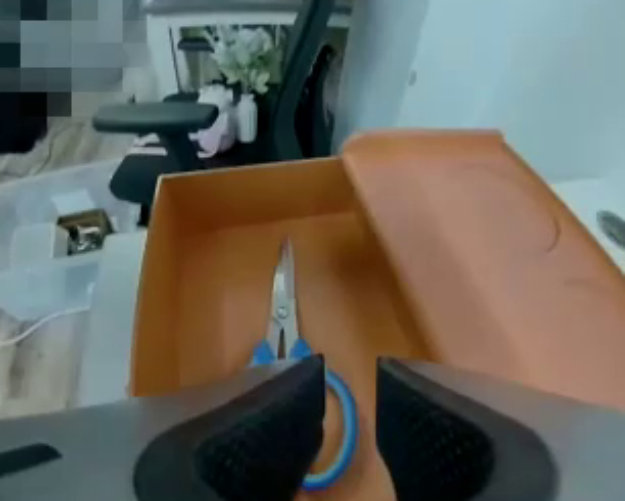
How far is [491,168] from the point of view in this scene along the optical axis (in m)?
0.199

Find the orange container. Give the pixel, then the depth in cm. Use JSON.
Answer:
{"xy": [201, 272], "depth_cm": 22.0}

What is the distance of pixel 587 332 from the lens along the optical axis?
4.93 inches

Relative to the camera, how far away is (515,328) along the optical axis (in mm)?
129

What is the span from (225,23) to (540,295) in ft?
3.903

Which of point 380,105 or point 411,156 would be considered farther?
point 380,105

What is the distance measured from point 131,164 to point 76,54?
3.406 metres

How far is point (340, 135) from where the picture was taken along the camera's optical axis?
36.28 inches

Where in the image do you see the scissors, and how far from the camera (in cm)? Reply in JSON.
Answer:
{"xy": [284, 299], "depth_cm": 20.5}

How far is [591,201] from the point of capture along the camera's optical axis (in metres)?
0.313

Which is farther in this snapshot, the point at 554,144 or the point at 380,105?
the point at 380,105

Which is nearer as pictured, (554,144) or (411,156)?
(411,156)

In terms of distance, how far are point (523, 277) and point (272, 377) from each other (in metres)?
0.137

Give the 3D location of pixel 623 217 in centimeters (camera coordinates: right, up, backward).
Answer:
(42.2, 2.9, -30.1)

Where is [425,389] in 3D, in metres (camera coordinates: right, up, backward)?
(0.031, -0.040, -0.082)

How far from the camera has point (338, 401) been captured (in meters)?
0.173

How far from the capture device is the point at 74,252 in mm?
1050

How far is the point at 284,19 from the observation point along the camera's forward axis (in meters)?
0.895

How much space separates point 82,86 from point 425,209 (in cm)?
312.4
